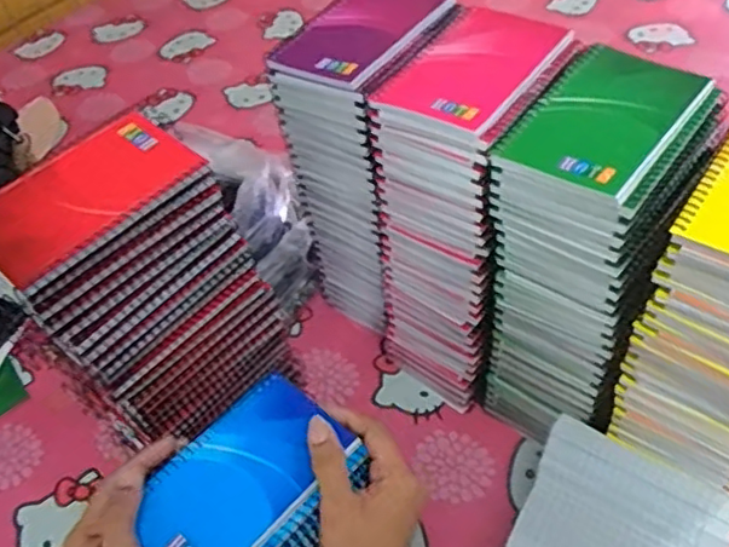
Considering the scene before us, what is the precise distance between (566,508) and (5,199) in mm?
412

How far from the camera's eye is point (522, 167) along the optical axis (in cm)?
42.4

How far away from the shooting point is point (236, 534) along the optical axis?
0.426 m

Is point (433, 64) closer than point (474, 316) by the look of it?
Yes

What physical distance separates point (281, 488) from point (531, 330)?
21.0 cm

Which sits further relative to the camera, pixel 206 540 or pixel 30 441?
pixel 30 441

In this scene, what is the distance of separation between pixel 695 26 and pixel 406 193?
713mm

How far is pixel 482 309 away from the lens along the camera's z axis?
54.6 cm

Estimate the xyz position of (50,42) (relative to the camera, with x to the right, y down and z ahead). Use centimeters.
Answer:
(-49.8, -36.5, 117.3)

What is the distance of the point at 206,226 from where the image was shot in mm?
479

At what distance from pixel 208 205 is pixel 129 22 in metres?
0.838

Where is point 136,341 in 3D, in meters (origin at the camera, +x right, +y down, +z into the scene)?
(-0.149, 0.045, 0.482)

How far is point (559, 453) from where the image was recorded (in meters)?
0.517

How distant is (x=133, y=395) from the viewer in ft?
1.656

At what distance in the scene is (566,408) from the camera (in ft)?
1.794

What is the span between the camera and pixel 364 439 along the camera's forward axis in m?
0.458

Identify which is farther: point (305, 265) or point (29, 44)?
point (29, 44)

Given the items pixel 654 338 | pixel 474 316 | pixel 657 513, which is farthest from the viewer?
pixel 474 316

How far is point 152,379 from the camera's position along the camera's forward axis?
0.513 metres

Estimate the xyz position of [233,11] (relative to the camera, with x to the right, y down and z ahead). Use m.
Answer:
(-0.208, -0.419, 1.172)

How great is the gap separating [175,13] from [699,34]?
785mm

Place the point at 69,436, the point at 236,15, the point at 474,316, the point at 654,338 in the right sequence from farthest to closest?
the point at 236,15
the point at 69,436
the point at 474,316
the point at 654,338

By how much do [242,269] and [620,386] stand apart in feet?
0.900
